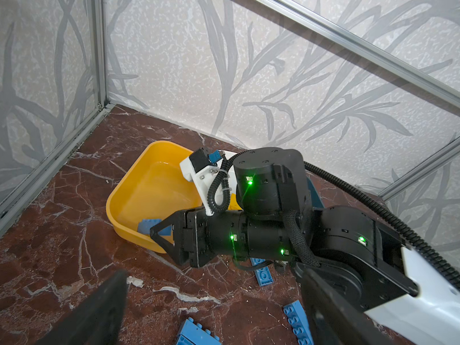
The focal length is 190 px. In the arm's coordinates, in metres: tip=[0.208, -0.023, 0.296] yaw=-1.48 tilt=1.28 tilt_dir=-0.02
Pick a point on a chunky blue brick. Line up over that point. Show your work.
Chunky blue brick: pixel (263, 274)
Where the gripper would land: below the image
Gap right in the image: about 0.219 m
Gap up in the image: about 0.120 m
Image right, in the arm's axes = (cos(yaw), sin(yaw)) = (cos(-1.48), sin(-1.48)) = (0.091, -0.996)
Image up, in the arm's axes = (-sin(yaw), cos(yaw)) = (0.996, 0.091)
Move = gap right * image right + gap up * image up = 0.219 * (0.091, -0.996) + 0.120 * (0.996, 0.091) = (0.139, -0.207) m
Goal = tip + move = (0.208, -0.023) + (0.139, -0.207) = (0.347, -0.230) m
Distance to move = sqrt(0.139^2 + (-0.207)^2) = 0.249 m
Lined up to begin with (within 0.02 m)? 0.249 >= 0.02, so no
